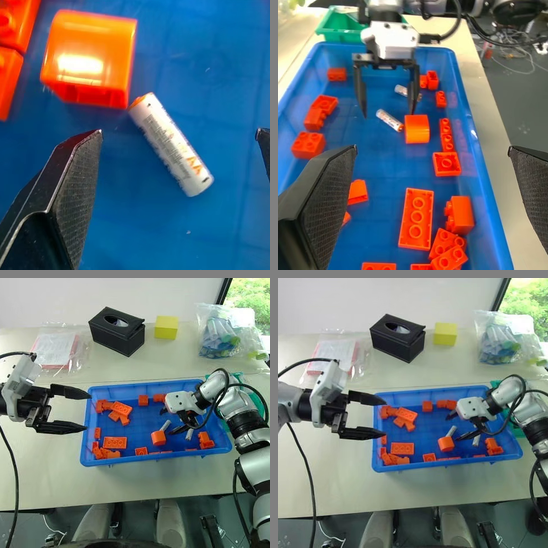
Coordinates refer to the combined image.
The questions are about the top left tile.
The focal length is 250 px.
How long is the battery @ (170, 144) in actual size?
2.2 in

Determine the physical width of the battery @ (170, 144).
0.6 in

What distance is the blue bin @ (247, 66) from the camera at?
5.8 in

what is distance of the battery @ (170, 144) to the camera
4.8 in

